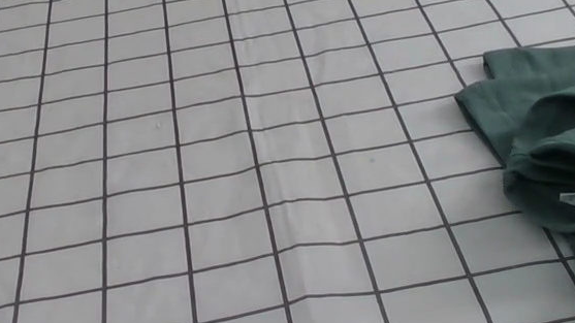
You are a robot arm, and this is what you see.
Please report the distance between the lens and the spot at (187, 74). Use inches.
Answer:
26.0 in
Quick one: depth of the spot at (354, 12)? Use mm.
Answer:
700 mm
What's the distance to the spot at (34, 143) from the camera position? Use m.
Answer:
0.615 m
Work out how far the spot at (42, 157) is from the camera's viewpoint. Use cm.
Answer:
60.1 cm
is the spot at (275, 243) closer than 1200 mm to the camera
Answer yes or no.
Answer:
yes
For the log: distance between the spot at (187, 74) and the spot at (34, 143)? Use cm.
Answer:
11.8 cm
